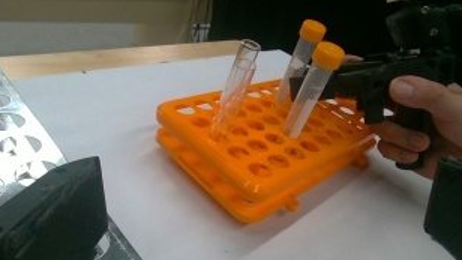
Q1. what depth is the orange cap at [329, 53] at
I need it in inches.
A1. 9.0

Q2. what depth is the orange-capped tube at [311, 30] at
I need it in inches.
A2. 11.0

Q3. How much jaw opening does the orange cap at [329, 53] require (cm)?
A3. 2.0

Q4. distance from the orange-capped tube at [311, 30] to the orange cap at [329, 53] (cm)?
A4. 6.1

